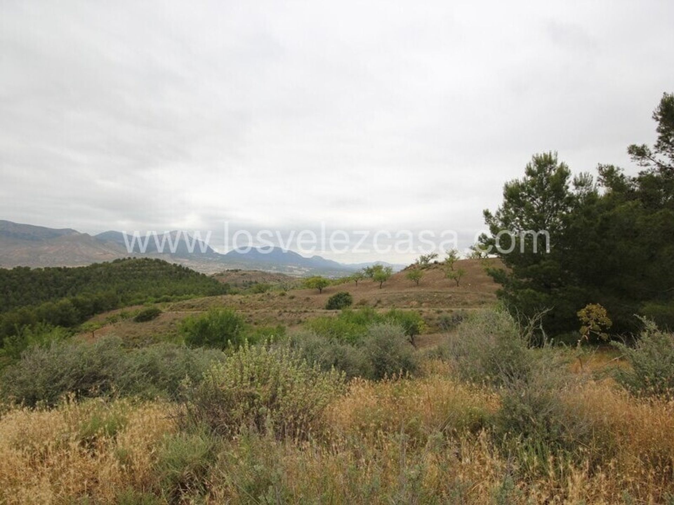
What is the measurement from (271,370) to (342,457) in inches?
87.7

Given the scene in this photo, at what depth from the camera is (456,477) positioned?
2.30 metres

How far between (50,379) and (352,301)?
41.1 meters

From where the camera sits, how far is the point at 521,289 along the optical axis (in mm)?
17016

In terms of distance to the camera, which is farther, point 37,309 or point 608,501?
point 37,309

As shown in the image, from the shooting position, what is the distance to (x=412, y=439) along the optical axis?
418cm

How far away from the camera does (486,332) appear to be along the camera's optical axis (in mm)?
7871

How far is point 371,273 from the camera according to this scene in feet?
200

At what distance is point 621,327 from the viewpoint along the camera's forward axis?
15.7 m

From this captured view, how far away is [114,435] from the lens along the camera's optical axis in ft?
14.3

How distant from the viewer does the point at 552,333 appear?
16.5 metres

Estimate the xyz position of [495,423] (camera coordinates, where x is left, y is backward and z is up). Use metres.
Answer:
(-1.87, -4.13, -2.03)

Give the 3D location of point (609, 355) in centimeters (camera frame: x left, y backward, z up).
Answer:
(-1007, -1291, -382)

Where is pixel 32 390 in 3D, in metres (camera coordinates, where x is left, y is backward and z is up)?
(5.84, -6.69, -2.64)

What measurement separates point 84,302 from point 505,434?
85.1 m

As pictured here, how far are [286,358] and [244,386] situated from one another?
0.83m

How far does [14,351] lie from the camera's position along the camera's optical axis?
76.0 ft

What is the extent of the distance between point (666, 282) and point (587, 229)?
145 inches

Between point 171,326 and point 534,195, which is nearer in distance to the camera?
point 534,195

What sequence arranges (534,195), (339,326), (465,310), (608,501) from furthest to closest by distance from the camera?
(465,310) → (339,326) → (534,195) → (608,501)

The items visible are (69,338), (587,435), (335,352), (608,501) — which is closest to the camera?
(608,501)

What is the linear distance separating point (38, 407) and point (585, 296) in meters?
18.6

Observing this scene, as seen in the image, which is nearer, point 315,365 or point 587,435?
point 587,435
